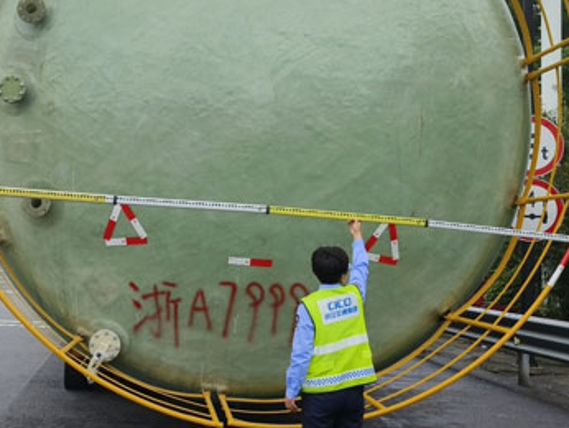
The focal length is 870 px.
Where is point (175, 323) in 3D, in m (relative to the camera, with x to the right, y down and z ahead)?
(-0.53, 0.53, 4.22)

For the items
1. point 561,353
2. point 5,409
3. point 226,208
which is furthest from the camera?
point 561,353

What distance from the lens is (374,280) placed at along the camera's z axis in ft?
14.1

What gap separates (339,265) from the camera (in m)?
3.84

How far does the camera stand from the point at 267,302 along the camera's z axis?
4.18 metres

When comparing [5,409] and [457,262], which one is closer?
[457,262]

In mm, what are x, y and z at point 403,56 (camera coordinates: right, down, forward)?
(572, -760, 4180)

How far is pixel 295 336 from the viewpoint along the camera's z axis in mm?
3883

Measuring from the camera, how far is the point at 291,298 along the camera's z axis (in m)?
4.18

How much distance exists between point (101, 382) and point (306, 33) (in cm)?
194

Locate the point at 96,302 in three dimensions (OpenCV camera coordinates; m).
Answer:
(-0.93, 0.43, 4.25)

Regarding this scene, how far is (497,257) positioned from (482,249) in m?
0.30

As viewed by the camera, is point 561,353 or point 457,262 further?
point 561,353

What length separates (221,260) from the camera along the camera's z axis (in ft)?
13.5

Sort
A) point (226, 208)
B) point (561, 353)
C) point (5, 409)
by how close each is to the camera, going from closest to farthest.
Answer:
1. point (226, 208)
2. point (5, 409)
3. point (561, 353)

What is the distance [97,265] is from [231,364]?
2.65 feet

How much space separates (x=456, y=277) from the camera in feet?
14.6

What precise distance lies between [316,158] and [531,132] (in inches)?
57.0

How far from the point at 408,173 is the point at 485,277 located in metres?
0.86

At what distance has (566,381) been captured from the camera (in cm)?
898

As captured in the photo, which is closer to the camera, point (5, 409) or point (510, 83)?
point (510, 83)

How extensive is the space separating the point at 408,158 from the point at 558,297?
859cm

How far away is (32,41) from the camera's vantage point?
13.7ft
